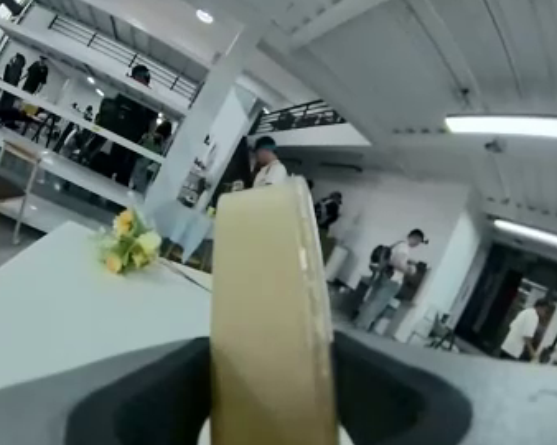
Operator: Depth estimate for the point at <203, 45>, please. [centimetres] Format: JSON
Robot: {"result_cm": 511.6}
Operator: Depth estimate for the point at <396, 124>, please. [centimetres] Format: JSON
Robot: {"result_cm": 310.2}
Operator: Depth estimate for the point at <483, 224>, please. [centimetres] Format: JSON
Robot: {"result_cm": 402.7}
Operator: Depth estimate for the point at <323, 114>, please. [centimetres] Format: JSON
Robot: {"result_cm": 508.7}
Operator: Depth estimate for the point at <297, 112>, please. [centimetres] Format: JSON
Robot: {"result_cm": 580.5}
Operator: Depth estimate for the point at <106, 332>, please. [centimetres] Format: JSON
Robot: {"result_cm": 28.7}
